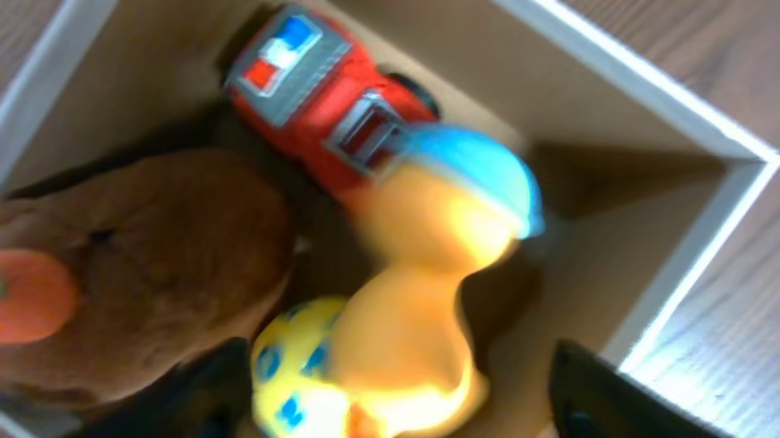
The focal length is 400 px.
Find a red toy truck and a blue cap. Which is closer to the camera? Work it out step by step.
Red toy truck: at (329, 108), depth ≈ 15.0 cm
Blue cap: at (461, 152), depth ≈ 12.0 cm
Depths: 12.0 < 15.0
Answer: blue cap
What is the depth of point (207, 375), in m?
0.07
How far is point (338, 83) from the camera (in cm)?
14.9
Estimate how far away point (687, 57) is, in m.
0.20
